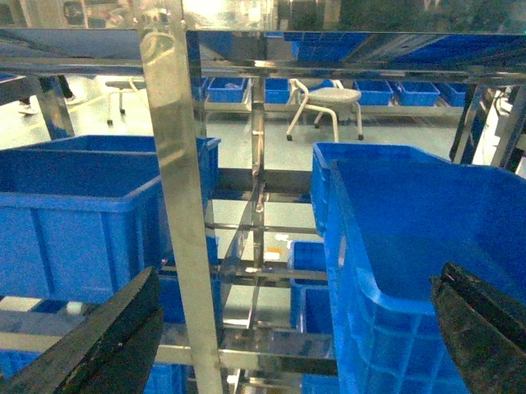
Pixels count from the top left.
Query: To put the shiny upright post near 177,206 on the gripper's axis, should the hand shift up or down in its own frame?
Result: Move the gripper down.
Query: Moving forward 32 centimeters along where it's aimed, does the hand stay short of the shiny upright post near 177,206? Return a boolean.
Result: False
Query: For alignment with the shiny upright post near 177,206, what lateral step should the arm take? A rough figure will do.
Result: It comes to 0.10 meters left.
